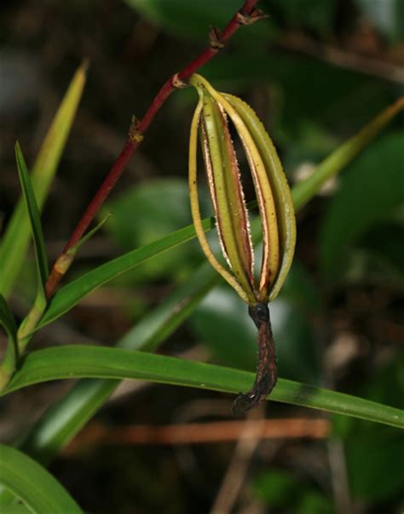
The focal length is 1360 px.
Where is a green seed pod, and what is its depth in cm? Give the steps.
Position in the image: (238, 214)
Opposite edges: (204, 79), (266, 396)
Apparent size = √((266 - 204)² + (396 - 79)²) = 323 px
Real size ≈ 5.2 cm
Depth = focal length × real size / apparent size = 1360 × 5.2 / 323 = 21.9 cm
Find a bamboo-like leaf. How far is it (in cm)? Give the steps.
Position in the image: (101, 388)
Opposite edges: (31, 454), (212, 269)
Apparent size = √((212 - 31)² + (454 - 269)²) = 259 px
Real size ≈ 5.3 cm
Depth = focal length × real size / apparent size = 1360 × 5.3 / 259 = 27.8 cm
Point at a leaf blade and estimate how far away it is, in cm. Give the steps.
Position in the image: (114, 271)
Opposite edges: (37, 325), (210, 218)
Apparent size = √((210 - 37)² + (325 - 218)²) = 203 px
Real size ≈ 3.5 cm
Depth = focal length × real size / apparent size = 1360 × 3.5 / 203 = 23.4 cm
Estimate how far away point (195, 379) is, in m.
0.23
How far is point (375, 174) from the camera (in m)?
0.38
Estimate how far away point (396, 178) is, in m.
0.37
